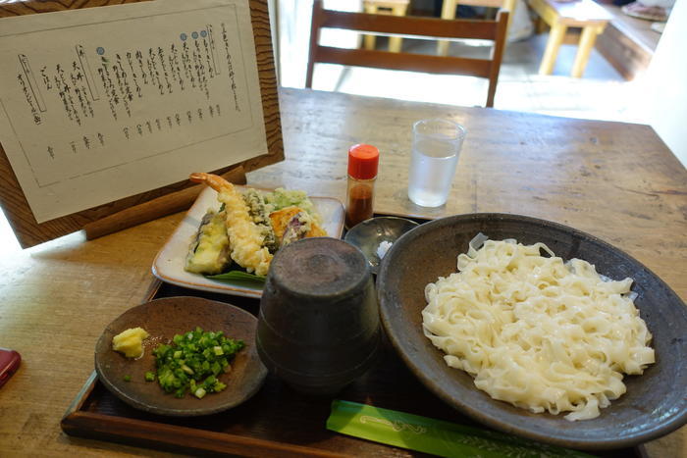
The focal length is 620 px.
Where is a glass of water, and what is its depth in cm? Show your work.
Location: (434, 160)
Edges: (424, 206), (442, 120)
Span in the image = √((442 - 424)² + (206 - 120)²) = 88 px
True span ≈ 10.2 cm
Distance = focal length · true span / span in the image = 620 · 10.2 / 88 = 71.9 cm
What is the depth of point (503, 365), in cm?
44.8
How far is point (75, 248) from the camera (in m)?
0.617
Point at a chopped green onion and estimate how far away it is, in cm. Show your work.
Location: (194, 362)
Edges: (146, 380), (243, 343)
Span in the image = √((243 - 146)² + (380 - 343)²) = 104 px
True span ≈ 7.9 cm
Distance = focal length · true span / span in the image = 620 · 7.9 / 104 = 47.1 cm
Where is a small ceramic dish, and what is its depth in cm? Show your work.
Location: (189, 229)
Edges: (152, 268), (343, 213)
Span in the image = √((343 - 152)² + (268 - 213)²) = 199 px
True span ≈ 18.6 cm
Distance = focal length · true span / span in the image = 620 · 18.6 / 199 = 57.9 cm
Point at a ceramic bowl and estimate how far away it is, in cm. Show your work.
Location: (164, 331)
Edges: (95, 359), (256, 353)
Span in the image = √((256 - 95)² + (359 - 353)²) = 161 px
True span ≈ 12.5 cm
Distance = focal length · true span / span in the image = 620 · 12.5 / 161 = 48.1 cm
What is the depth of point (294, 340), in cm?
41.8
